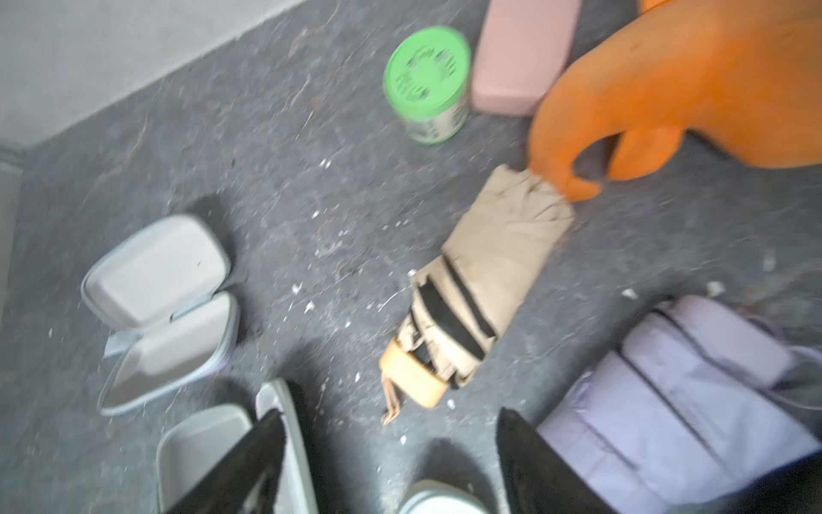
Q: A curtain drawn across the picture starting from the left side would cover which first, the green-lidded jar or the orange plush toy? Return JSON.
A: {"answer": "the green-lidded jar"}
Q: Which side of the orange plush toy, right or left from the camera's view, is farther from the green-lidded jar for a hand to reach in? Return JSON.
A: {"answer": "right"}
